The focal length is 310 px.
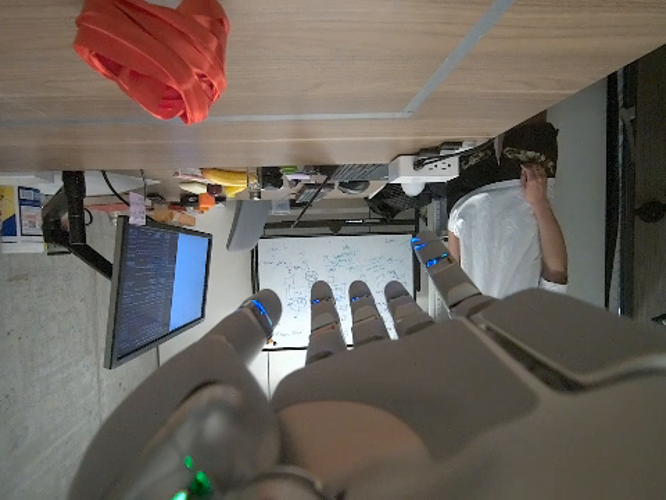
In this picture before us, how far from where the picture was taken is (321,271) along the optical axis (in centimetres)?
224.8

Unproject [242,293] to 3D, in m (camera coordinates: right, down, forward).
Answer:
(-0.738, 0.326, 2.402)

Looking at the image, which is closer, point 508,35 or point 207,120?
point 508,35

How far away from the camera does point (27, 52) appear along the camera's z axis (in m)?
0.287

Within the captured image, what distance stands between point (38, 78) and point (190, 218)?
164.3 centimetres

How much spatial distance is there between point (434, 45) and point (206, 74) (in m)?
0.242

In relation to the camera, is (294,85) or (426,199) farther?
(426,199)

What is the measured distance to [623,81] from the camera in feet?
5.679

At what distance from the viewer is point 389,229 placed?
240.0 centimetres

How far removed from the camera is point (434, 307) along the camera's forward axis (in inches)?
94.73

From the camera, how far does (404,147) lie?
2.194ft

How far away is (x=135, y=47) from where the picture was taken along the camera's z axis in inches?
7.58

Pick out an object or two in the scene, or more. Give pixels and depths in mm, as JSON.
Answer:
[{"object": "ribbon", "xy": [154, 54], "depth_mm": 196}]

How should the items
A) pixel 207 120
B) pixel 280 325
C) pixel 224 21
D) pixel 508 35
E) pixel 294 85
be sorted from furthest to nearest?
pixel 280 325 → pixel 207 120 → pixel 294 85 → pixel 508 35 → pixel 224 21

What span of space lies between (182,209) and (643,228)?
2.325 meters

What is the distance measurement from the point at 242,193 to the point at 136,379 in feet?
5.242

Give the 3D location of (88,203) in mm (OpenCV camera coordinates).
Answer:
(-1011, -176, 1184)

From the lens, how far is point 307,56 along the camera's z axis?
33.6 cm
